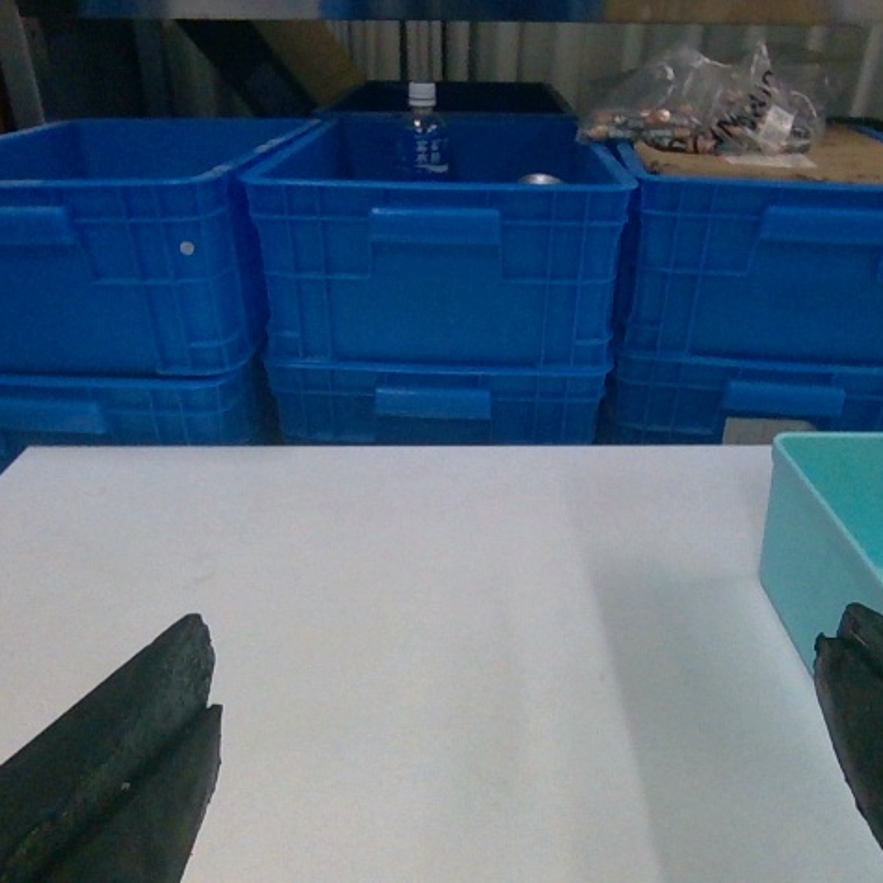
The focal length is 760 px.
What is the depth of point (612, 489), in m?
0.587
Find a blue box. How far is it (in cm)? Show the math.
Pixel: (328, 400)
Edge pixels: (276, 398), (597, 411)
Apparent size = sqrt((597 - 276)**2 + (411 - 398)**2) = 321 px
Physical size ~ 29.4 cm
Depth = focal length * physical size / apparent size = 760 * 29.4 / 321 = 69.6 cm
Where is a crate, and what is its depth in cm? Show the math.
Pixel: (482, 268)
Edge pixels: (262, 237), (618, 242)
Apparent size = sqrt((618 - 262)**2 + (242 - 237)**2) = 356 px
Physical size ~ 29.0 cm
Depth = focal length * physical size / apparent size = 760 * 29.0 / 356 = 61.9 cm
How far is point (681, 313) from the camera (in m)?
0.674
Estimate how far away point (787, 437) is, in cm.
45.2
